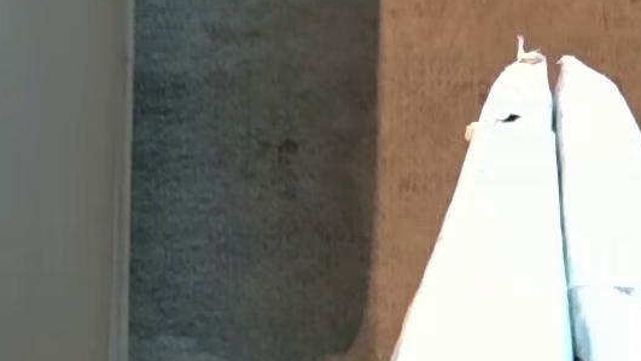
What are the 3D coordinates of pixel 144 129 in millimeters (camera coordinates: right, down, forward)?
(-137, -42, 670)

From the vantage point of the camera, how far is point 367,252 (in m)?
0.64

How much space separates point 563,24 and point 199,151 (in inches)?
12.14

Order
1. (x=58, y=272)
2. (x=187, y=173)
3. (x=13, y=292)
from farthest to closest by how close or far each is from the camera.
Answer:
(x=187, y=173) → (x=58, y=272) → (x=13, y=292)

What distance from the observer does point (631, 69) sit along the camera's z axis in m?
0.58

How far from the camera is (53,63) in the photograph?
0.40 m

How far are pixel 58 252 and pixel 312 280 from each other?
26.8cm

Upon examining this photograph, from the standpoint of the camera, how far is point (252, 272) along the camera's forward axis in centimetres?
65.9

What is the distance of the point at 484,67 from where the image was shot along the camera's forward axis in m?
0.60

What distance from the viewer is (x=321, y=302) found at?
64.9 centimetres

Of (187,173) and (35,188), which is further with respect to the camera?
(187,173)

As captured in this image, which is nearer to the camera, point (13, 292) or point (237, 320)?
point (13, 292)

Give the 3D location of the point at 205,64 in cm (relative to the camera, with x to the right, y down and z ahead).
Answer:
(-8.8, -9.4, 65.5)

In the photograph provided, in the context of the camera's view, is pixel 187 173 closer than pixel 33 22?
No

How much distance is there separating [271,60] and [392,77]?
3.90 inches

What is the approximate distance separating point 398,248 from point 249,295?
0.13m

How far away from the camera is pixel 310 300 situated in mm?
650

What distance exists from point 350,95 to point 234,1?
12.0cm

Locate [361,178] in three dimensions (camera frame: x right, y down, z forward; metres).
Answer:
(0.035, -0.002, 0.634)

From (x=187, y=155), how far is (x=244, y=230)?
76 mm

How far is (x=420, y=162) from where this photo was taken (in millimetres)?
623

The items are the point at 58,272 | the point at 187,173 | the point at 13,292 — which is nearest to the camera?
the point at 13,292

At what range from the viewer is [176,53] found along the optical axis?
2.163 feet
